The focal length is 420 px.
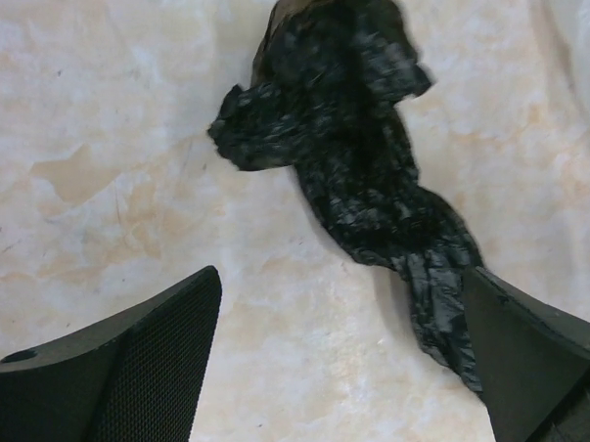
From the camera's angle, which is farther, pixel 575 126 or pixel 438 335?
pixel 575 126

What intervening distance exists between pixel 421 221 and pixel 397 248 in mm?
24

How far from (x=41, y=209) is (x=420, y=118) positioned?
25.3cm

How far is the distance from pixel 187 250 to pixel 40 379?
200 mm

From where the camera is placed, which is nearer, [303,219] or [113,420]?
[113,420]

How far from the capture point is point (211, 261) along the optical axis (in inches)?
10.51

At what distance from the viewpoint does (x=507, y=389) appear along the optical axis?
0.102 m

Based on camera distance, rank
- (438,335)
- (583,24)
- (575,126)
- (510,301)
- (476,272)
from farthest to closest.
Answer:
1. (575,126)
2. (583,24)
3. (438,335)
4. (476,272)
5. (510,301)

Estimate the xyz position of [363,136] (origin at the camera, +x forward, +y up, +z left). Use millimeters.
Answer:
(238, 48, -39)

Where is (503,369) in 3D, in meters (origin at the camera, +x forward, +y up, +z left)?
(0.105, -0.039, -0.055)

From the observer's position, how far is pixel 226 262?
0.269 meters

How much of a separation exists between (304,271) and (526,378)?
19.8 centimetres

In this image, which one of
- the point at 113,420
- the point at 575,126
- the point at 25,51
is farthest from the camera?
the point at 575,126

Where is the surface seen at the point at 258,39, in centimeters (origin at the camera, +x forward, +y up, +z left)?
(28.1, 11.9, 2.3)

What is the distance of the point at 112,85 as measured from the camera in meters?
0.255

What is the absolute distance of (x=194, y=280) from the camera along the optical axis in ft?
0.434

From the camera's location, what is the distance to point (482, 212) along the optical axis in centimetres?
32.7

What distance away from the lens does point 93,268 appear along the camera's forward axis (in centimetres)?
24.9

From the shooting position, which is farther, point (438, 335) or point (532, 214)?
point (532, 214)

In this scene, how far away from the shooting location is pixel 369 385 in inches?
11.54

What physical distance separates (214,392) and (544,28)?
15.73 inches

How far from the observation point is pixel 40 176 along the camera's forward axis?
0.799ft

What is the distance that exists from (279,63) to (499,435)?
0.617 feet
